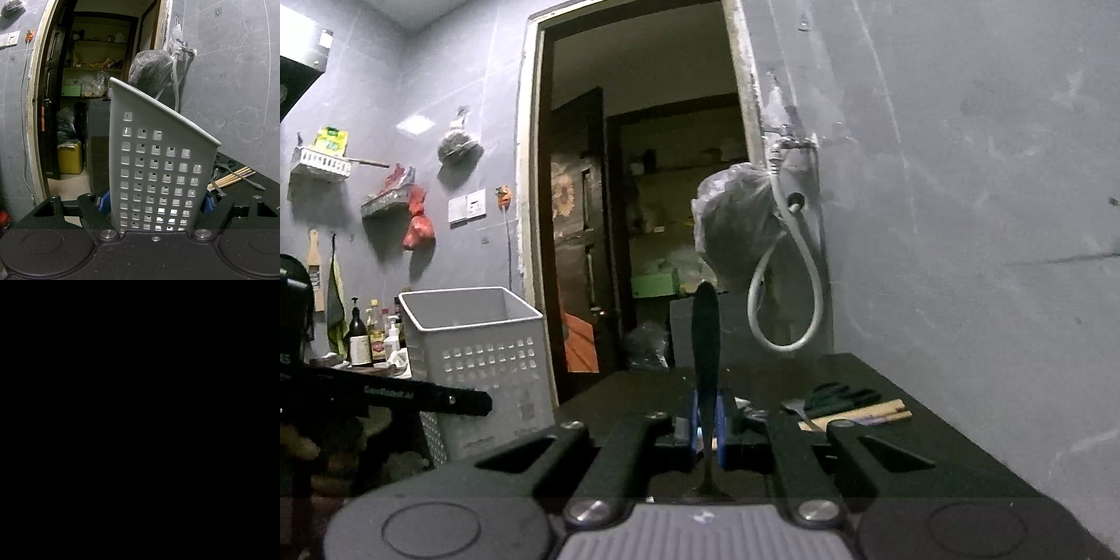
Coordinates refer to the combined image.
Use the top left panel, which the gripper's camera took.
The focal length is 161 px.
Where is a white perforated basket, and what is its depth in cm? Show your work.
Pixel: (158, 172)
Edge pixels: (108, 154), (215, 157)
Apparent span = √((215 - 108)² + (157 - 154)²) = 107 px
Physical span ≈ 6.6 cm
Distance = focal length · physical span / apparent span = 161 · 6.6 / 107 = 9.9 cm
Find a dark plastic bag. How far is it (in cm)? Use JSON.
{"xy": [151, 72], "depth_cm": 68.4}
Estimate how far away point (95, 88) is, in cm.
188.1
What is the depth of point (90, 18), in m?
1.466
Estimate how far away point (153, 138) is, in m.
0.092
